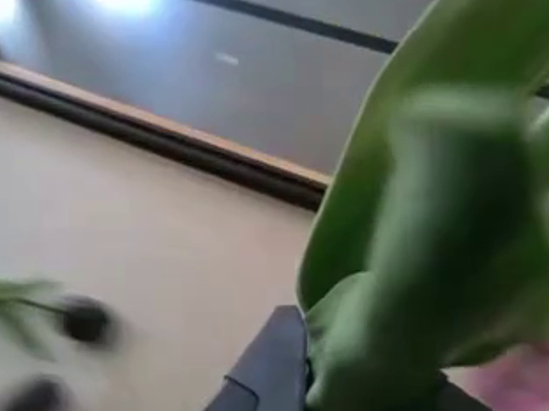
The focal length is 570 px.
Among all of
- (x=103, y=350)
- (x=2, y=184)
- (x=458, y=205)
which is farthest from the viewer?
(x=2, y=184)

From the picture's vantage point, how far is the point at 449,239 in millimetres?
64

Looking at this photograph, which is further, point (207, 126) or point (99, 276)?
point (207, 126)

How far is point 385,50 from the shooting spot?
2.017 metres

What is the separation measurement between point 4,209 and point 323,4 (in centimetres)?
186.6

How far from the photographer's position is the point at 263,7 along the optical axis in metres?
2.190

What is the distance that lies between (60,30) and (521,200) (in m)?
2.347

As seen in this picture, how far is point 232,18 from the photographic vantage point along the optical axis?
2.157 meters

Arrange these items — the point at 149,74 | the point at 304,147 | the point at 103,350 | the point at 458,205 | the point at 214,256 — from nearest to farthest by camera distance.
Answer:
the point at 458,205, the point at 103,350, the point at 214,256, the point at 304,147, the point at 149,74

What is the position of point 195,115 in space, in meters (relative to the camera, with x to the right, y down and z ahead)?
(-0.254, -0.287, 1.859)

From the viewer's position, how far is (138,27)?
2149mm

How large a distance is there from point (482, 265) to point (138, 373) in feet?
1.341

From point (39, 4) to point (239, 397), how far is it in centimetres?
251.1

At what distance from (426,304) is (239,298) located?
409 mm

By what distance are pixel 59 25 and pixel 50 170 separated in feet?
6.044

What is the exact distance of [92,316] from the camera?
0.431 m

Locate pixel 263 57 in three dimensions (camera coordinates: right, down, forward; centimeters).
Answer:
(-3.6, -51.0, 201.1)

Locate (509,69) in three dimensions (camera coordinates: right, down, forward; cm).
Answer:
(3.7, -2.1, 9.0)

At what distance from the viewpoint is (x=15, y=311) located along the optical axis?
0.467 m

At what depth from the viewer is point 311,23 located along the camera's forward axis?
2.117 m

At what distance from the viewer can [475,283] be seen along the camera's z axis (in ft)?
0.215

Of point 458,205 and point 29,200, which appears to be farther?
point 29,200

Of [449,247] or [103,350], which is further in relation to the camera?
[103,350]
